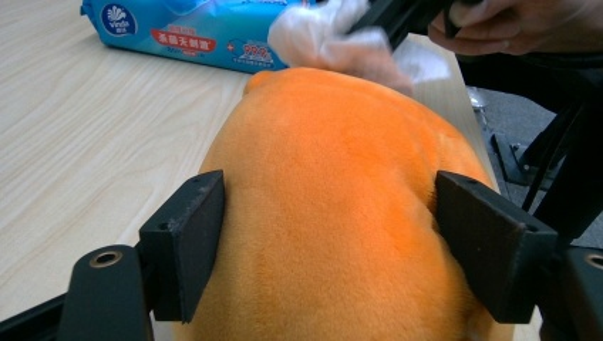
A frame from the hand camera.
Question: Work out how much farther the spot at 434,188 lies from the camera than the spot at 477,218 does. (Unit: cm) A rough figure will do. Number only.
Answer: 2

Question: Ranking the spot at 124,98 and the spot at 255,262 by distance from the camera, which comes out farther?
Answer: spot at 124,98

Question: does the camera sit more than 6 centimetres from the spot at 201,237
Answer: yes

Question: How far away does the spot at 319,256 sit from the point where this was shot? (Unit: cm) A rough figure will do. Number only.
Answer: 7

